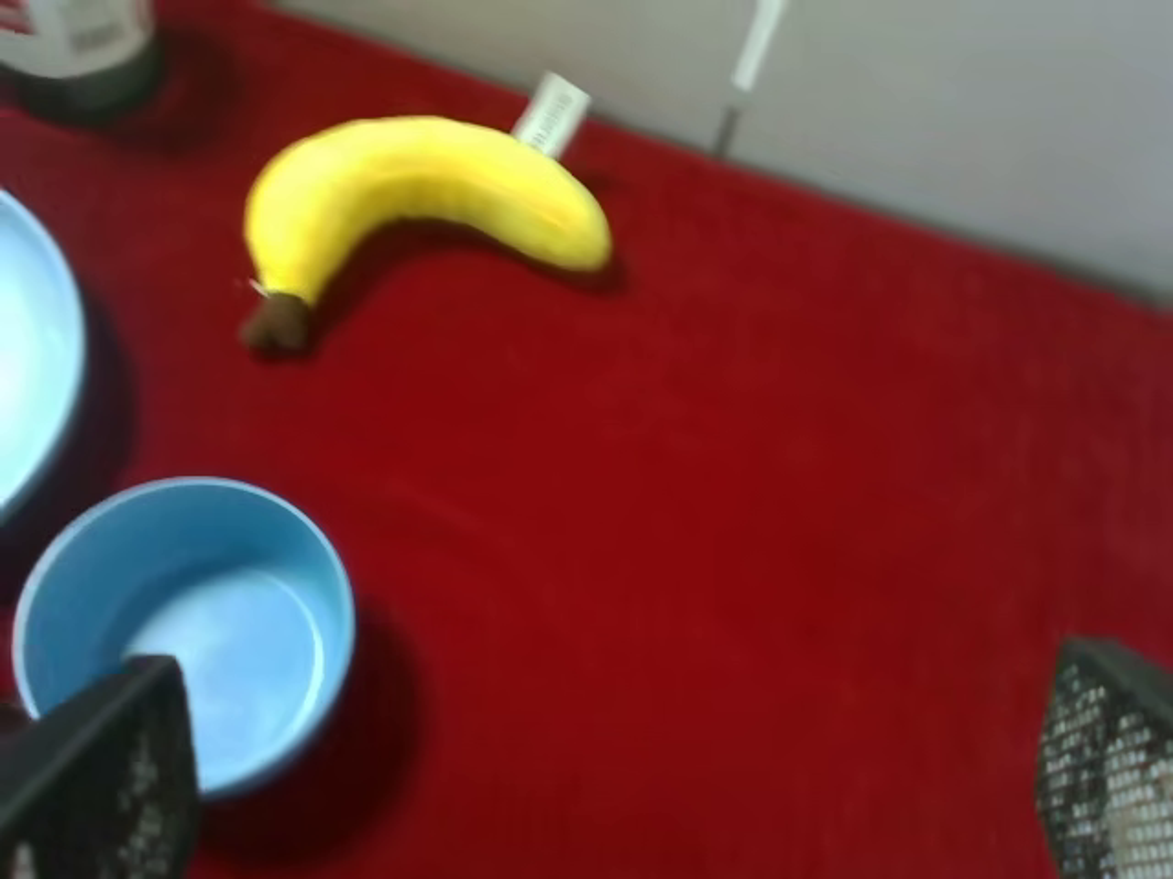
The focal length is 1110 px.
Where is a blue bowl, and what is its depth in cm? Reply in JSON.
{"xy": [206, 572], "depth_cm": 45.2}
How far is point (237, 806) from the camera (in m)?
0.42
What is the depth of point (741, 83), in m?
0.57
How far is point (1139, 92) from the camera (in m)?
0.52
